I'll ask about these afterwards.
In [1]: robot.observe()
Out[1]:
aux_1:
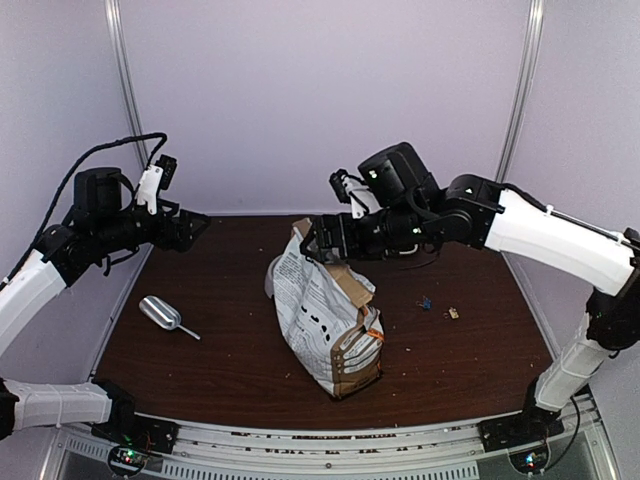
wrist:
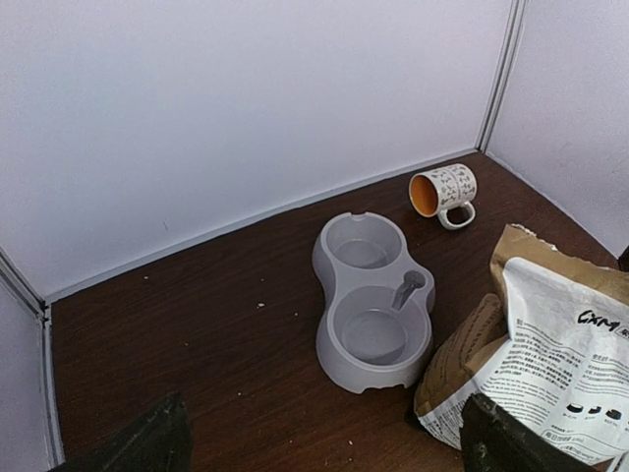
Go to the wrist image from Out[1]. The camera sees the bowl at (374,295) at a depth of 0.462 metres.
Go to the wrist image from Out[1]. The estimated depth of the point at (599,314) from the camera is 0.185 metres.
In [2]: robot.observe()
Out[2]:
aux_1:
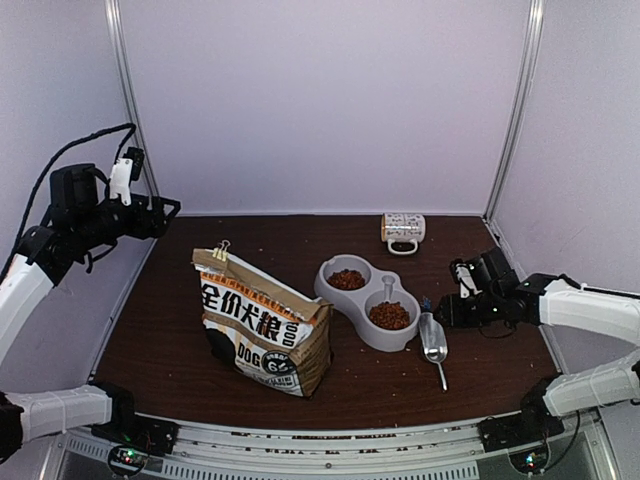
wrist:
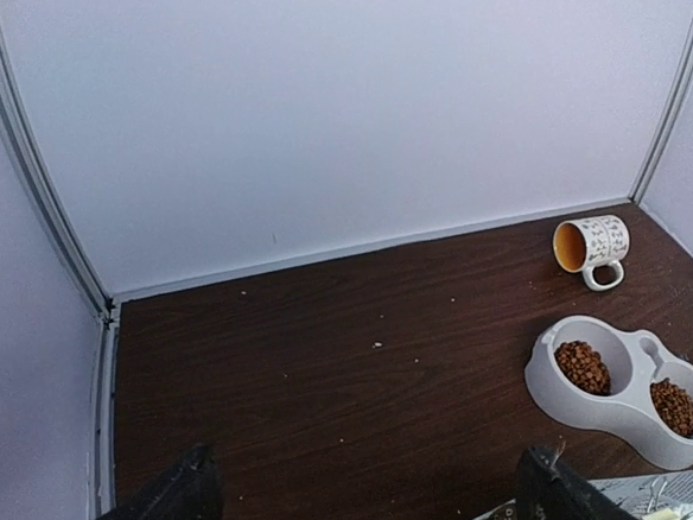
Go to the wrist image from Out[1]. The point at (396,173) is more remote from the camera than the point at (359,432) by 0.397 metres.
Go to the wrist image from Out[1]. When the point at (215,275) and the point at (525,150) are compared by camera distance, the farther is the point at (525,150).
